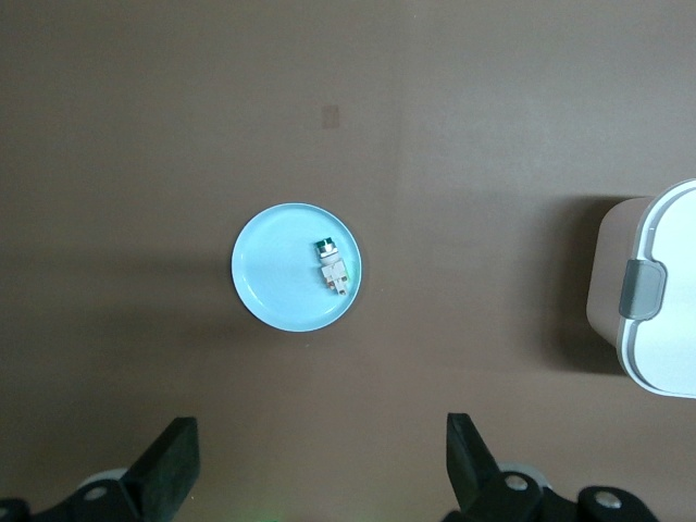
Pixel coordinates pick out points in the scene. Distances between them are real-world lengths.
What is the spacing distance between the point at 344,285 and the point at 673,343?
0.385 m

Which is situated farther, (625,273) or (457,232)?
(457,232)

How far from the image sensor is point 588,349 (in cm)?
61.0

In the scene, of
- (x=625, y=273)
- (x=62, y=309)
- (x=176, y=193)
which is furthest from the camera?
(x=62, y=309)

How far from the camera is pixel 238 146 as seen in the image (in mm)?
583

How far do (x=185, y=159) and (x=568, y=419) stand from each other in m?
0.679

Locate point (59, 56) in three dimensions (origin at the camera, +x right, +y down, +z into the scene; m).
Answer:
(-0.400, -0.287, 0.572)

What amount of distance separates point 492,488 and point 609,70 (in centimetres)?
61.7

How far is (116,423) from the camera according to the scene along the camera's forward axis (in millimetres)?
667

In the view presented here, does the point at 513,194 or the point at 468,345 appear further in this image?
the point at 468,345

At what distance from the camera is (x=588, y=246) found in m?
0.584

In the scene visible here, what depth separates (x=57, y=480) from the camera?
0.690 metres

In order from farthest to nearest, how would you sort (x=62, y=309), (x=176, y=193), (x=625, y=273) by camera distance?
(x=62, y=309) → (x=176, y=193) → (x=625, y=273)

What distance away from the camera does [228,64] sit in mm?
564

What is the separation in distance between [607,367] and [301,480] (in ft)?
1.634

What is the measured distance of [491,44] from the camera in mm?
545

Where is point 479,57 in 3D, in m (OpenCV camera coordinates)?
(0.167, -0.274, 0.548)

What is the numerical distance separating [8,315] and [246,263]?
38.7 centimetres

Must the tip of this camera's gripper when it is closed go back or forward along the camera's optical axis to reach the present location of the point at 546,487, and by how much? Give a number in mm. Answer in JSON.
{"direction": "back", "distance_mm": 57}

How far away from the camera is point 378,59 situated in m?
0.554

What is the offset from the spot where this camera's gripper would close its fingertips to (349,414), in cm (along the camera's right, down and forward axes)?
(0.7, 16.7, 48.2)

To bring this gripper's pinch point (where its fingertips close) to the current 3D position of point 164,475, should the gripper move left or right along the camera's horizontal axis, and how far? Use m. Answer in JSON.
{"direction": "left", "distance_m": 0.045}

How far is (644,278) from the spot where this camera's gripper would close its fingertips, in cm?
42.6

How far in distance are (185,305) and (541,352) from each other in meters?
0.530

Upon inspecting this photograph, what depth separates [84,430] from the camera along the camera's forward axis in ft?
2.204

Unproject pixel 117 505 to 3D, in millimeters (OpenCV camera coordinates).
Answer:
(-55, 56, 98)

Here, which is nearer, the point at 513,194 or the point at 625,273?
the point at 625,273
